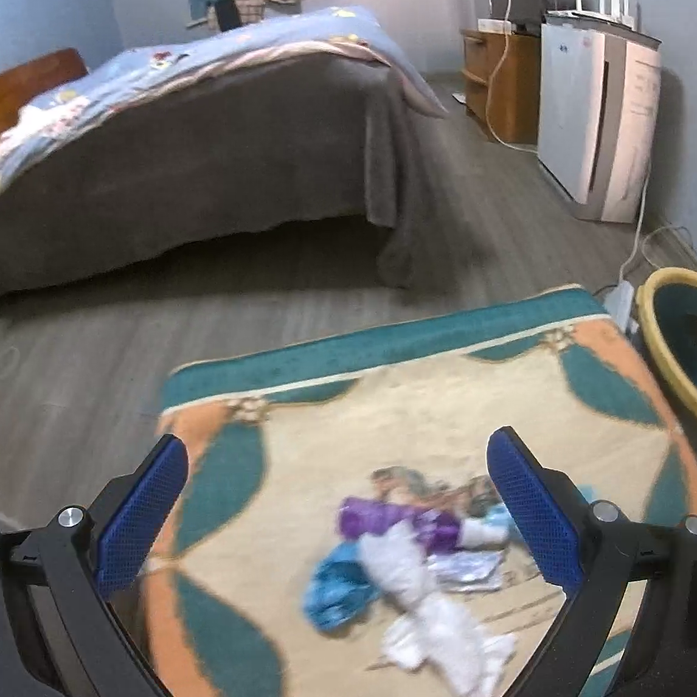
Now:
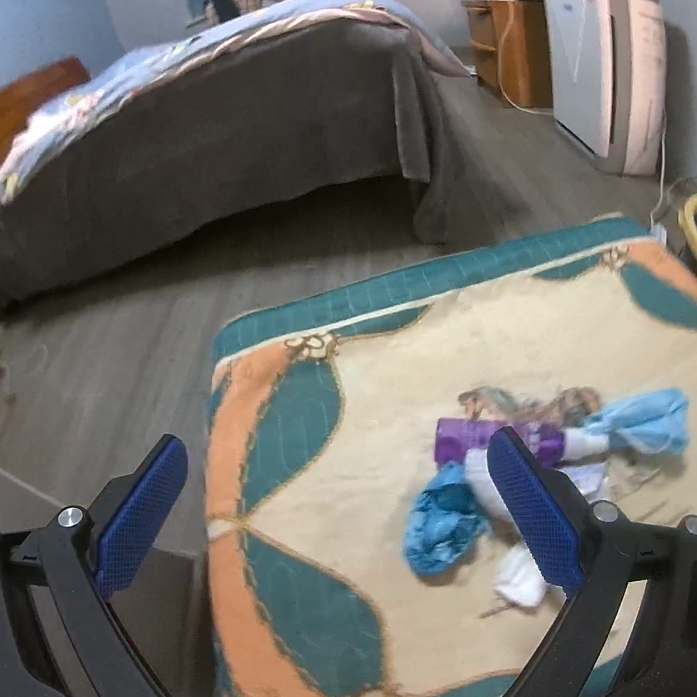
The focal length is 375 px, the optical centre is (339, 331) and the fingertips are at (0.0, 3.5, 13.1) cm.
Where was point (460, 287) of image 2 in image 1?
[392, 363]
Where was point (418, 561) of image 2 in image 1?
[314, 617]
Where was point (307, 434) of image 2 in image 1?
[235, 492]
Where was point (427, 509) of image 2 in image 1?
[325, 576]
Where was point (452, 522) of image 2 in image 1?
[345, 590]
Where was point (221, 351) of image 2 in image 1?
[168, 399]
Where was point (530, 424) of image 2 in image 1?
[430, 512]
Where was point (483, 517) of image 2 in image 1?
[376, 588]
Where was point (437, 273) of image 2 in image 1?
[373, 345]
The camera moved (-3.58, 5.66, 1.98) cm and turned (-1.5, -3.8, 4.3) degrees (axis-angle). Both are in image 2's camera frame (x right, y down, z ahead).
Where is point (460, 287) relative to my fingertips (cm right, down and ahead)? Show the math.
Same point in image 1: (392, 363)
Lens distortion: small
Without the rotation = (392, 363) rotated by (1.5, 3.8, -4.3) degrees = (419, 348)
Disparity in y = 348 - 287 = 61 px
Pixels from centre = 348 - 331 = 17 px
Depth = (focal length * move down - pixels from centre * move ahead) / disparity = (375 * 5.66 - 17 * 1.98) / 61 = (2122.5 - 33.66) / 61 = 2088.84 / 61 = 34.2 cm
Right of the camera ≈ 11.5 cm
Down from the camera ≈ -4.1 cm
From the fingertips = (right, down, depth) - fingertips = (11.5, -4.1, 34.2) - (0.0, 3.5, 13.1) = (11.5, -7.6, 21.1) cm
Between the fingers? no
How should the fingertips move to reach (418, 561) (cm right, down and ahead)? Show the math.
Same point in image 1: (314, 617)
Lens distortion: too large to triangulate
Depth by eye ≈ 18.9 cm
Right of the camera ≈ 4.7 cm
Down from the camera ≈ 13.7 cm
From the fingertips = (right, down, depth) - fingertips = (4.7, 13.7, 18.9) - (0.0, 3.5, 13.1) = (4.7, 10.2, 5.8) cm
Between the fingers? no
